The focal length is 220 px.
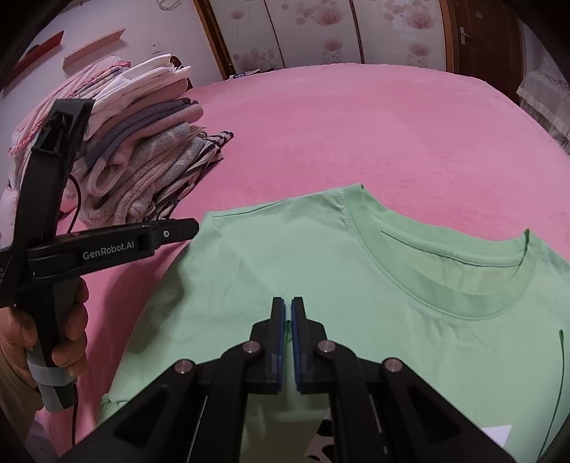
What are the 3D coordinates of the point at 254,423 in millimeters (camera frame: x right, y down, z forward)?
(-19, 105, 96)

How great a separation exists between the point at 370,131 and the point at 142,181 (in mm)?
321

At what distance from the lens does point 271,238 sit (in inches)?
7.01

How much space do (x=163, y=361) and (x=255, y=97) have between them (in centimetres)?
72.0

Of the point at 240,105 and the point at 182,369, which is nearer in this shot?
the point at 182,369

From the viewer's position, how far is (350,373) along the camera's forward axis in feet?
0.202

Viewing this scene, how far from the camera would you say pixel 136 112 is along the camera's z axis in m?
0.188

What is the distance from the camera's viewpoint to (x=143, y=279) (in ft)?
0.658

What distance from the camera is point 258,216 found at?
198 mm

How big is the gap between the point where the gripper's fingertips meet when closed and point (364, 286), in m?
0.053

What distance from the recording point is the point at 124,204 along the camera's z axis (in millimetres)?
216

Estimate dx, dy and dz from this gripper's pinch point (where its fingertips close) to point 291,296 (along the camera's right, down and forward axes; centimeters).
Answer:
(0.2, -0.3, 1.3)

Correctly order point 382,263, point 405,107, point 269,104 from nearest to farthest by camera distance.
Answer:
point 382,263 → point 405,107 → point 269,104

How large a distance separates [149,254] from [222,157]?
0.857 feet

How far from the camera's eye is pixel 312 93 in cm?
46.6

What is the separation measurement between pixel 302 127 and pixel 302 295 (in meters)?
0.291

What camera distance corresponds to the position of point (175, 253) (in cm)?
20.4

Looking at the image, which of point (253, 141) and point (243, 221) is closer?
point (243, 221)

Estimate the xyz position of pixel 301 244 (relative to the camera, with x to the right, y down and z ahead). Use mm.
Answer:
(12, -1, 168)

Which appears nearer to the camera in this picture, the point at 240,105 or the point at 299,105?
the point at 299,105

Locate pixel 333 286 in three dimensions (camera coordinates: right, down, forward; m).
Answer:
(0.032, 0.027, 0.141)

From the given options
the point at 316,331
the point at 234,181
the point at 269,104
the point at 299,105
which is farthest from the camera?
the point at 269,104

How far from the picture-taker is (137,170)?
22.4cm

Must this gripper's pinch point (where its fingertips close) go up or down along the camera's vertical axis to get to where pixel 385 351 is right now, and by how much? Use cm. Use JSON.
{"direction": "down", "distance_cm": 2.6}

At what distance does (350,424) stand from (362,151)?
265 mm

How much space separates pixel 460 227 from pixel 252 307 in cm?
17.9

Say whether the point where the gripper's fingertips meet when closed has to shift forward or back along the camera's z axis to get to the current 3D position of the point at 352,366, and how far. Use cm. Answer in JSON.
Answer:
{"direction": "back", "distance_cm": 6.4}
